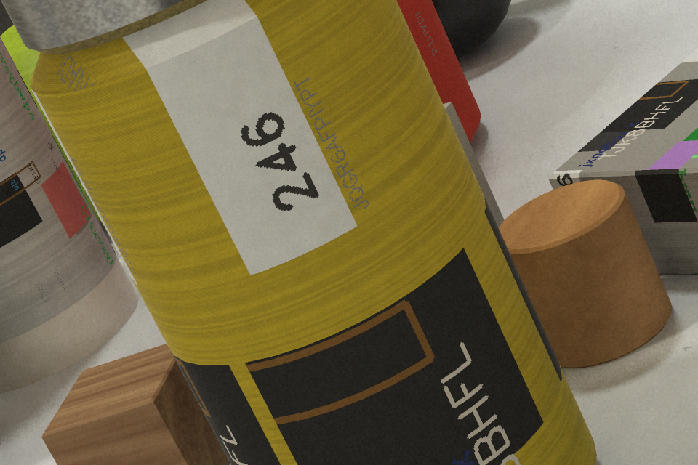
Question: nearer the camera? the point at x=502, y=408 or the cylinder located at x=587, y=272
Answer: point at x=502, y=408

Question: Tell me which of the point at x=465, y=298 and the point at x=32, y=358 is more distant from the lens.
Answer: point at x=32, y=358

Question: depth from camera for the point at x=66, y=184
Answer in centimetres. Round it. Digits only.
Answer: 52

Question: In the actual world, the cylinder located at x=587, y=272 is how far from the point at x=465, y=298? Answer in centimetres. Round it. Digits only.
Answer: 7

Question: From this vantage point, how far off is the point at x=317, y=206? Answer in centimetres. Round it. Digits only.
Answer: 29

